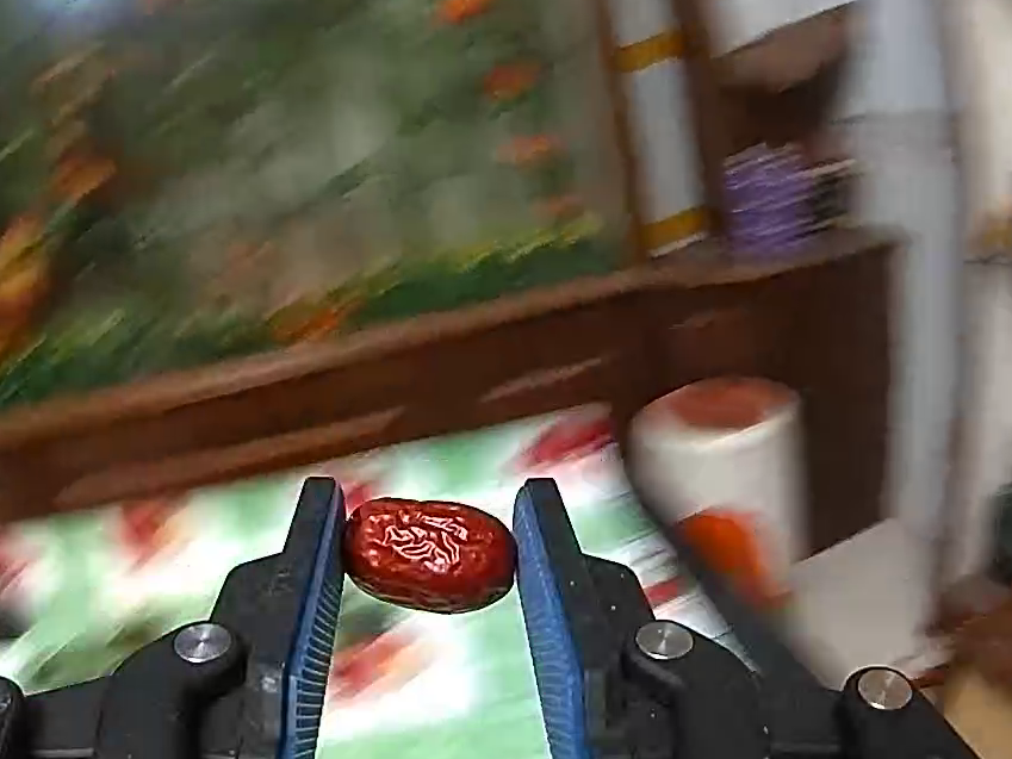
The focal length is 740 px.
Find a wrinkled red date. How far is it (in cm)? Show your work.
Pixel: (429, 555)
Edge pixels: (427, 612), (434, 501)
Span in the image = sqrt((434 - 427)^2 + (612 - 501)^2) = 111 px
Actual span: about 1.7 cm
Depth = focal length * actual span / span in the image = 740 * 1.7 / 111 = 11.3 cm
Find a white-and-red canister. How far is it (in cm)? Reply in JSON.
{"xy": [727, 472], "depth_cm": 118.2}
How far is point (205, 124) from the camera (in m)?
1.324
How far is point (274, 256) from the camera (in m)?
1.407
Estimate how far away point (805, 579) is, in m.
1.424
